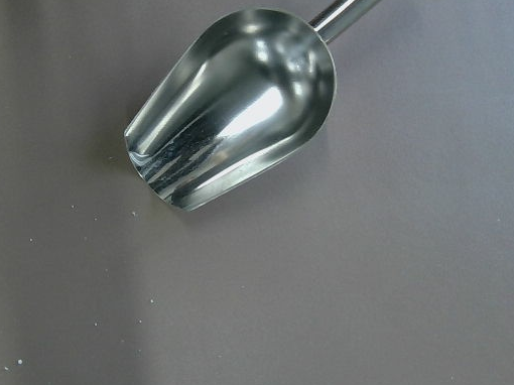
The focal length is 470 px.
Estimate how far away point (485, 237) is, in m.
0.33
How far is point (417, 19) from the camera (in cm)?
33.0
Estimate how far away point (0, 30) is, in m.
0.33
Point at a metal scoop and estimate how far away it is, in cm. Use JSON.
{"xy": [229, 112], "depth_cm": 30.6}
